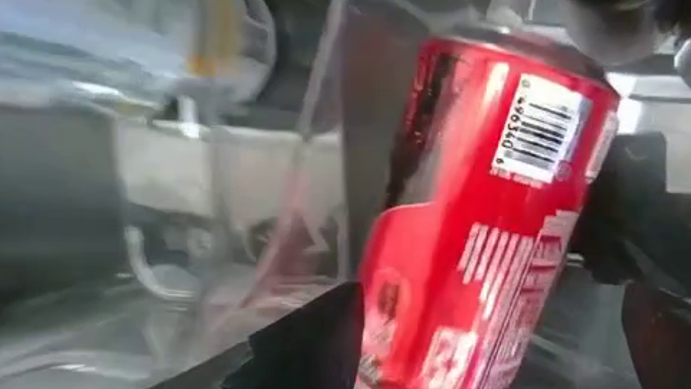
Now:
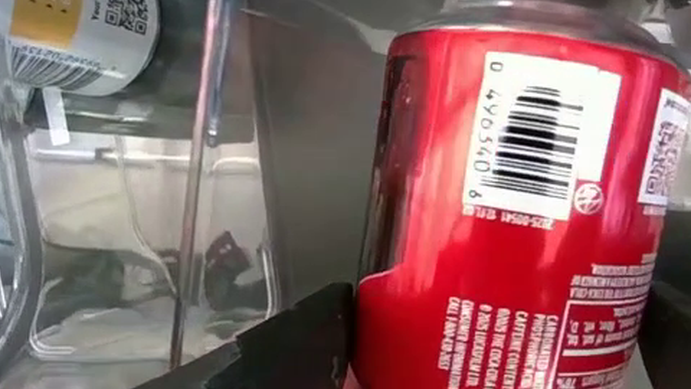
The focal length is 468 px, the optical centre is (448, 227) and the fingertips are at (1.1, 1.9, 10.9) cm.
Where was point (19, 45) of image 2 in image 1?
[191, 79]
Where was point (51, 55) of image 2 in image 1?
[210, 81]
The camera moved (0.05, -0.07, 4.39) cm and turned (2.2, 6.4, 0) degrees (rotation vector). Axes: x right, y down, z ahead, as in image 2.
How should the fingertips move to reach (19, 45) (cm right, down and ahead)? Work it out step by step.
Match in image 1: (191, 79)
Lens distortion: small
Corrected for the turn = (191, 79) rotated by (-2.2, -6.4, 0) degrees = (122, 89)
Disparity in x = 122 − 19 = 103 px
Pixels from centre = 122 − 448 = -326 px
Depth = (focal length × move right − pixels from centre × move ahead) / disparity = (468 × 0.05 − (-326) × 4.39) / 103 = (23.4 − (-1431.14)) / 103 = 1454.54 / 103 = 14.1 cm
Right of the camera ≈ -13.1 cm
Down from the camera ≈ -5.5 cm
Offset = (right, down, depth) − fingertips = (-13.1, -5.5, 14.1) − (1.1, 1.9, 10.9) = (-14.2, -7.4, 3.2) cm
Between the fingers? no
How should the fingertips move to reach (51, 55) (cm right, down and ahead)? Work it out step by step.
Match in image 1: (210, 81)
Lens distortion: small
Corrected for the turn = (210, 81) rotated by (-2.2, -6.4, 0) degrees = (143, 92)
Disparity in x = 143 − 51 = 92 px
Pixels from centre = 143 − 448 = -305 px
Depth = (focal length × move right − pixels from centre × move ahead) / disparity = (468 × 0.05 − (-305) × 4.39) / 92 = (23.4 − (-1338.95)) / 92 = 1362.35 / 92 = 14.8 cm
Right of the camera ≈ -12.7 cm
Down from the camera ≈ -5.5 cm
Offset = (right, down, depth) − fingertips = (-12.7, -5.5, 14.8) − (1.1, 1.9, 10.9) = (-13.8, -7.4, 3.9) cm
Between the fingers? no
